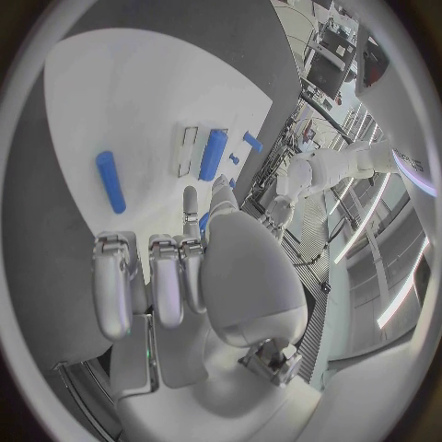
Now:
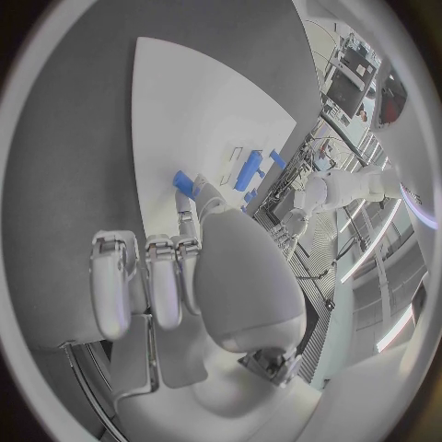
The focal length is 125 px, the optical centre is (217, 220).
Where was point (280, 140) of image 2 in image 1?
[254, 121]
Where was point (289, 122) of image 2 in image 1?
[264, 102]
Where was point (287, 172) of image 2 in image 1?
[270, 159]
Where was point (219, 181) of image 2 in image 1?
[177, 172]
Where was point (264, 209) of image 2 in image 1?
[251, 200]
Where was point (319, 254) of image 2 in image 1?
[311, 239]
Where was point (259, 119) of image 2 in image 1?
[219, 93]
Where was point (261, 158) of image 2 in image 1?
[226, 139]
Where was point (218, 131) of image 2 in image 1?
[161, 111]
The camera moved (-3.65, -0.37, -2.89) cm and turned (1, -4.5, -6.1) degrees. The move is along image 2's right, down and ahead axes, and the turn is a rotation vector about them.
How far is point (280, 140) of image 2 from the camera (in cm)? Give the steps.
Match in image 1: (254, 121)
Lens distortion: too large to triangulate
Estimated depth ~ 26.8 cm
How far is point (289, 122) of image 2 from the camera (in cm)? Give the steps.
Match in image 1: (264, 102)
Lens distortion: too large to triangulate
Estimated depth ~ 24.0 cm
